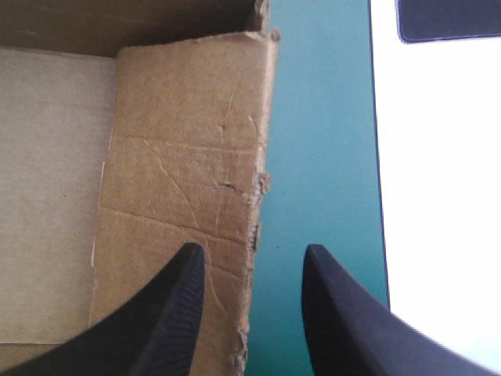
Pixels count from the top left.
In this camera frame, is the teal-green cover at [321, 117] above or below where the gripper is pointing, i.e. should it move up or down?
Up.
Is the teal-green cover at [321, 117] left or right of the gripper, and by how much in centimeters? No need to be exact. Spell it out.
Right four centimetres.
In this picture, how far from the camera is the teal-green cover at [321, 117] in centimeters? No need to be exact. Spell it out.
Twenty-five centimetres.
